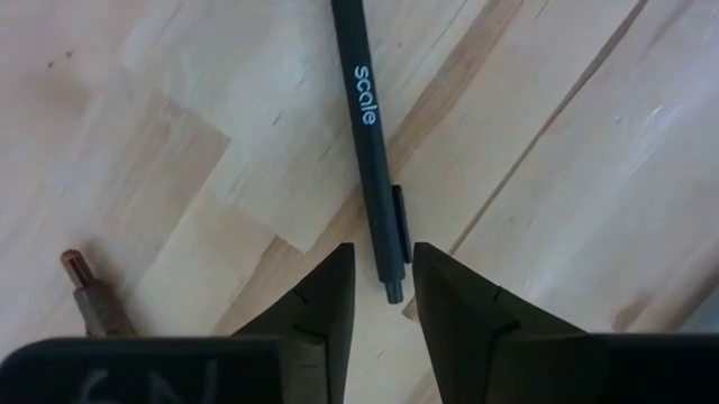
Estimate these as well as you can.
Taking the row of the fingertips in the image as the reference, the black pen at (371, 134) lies above it.
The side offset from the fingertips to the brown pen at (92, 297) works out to 0.099 meters to the left.
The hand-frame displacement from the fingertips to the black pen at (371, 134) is 0.006 meters to the left, 0.034 meters up and 0.023 meters forward.
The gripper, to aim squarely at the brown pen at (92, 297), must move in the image down.
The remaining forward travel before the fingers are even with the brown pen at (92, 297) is 0.006 meters.
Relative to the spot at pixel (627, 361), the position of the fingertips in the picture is higher.
